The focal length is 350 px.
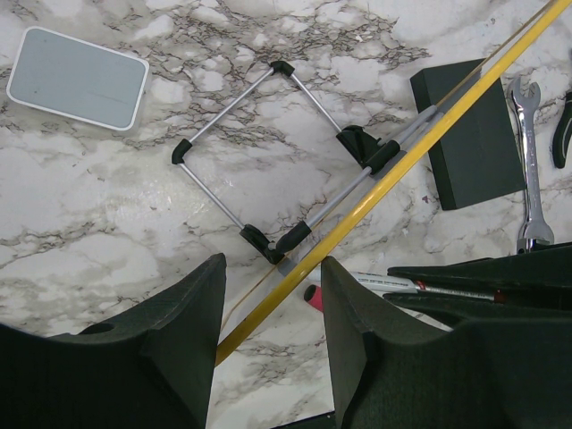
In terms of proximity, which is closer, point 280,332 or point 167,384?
point 167,384

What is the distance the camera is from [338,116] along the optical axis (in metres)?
0.380

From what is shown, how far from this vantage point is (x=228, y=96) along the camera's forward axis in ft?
1.162

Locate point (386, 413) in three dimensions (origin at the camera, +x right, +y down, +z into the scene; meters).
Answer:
(0.017, 0.034, 0.061)

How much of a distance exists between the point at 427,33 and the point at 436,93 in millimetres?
87

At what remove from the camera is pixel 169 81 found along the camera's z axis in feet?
1.121

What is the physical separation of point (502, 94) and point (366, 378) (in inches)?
17.40

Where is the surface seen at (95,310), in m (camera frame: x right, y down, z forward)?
(-0.179, 0.085, 0.321)

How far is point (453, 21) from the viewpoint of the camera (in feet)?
1.367

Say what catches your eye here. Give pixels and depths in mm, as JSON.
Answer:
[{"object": "black block", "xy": [469, 134], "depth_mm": 387}, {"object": "small pale slab", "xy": [76, 76], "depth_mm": 308}, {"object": "wrench", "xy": [527, 161], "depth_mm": 428}, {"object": "folded metal stand", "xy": [361, 146], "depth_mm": 371}]

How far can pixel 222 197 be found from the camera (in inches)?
13.78

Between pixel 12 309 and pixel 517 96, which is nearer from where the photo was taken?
pixel 12 309

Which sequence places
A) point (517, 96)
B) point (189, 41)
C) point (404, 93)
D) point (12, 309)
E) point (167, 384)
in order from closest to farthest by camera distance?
point (167, 384), point (12, 309), point (189, 41), point (404, 93), point (517, 96)

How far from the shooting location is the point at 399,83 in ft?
1.305

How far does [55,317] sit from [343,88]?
364mm

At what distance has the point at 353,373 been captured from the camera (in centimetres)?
7.6

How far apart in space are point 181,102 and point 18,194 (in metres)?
0.169

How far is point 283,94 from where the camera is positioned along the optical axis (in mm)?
367
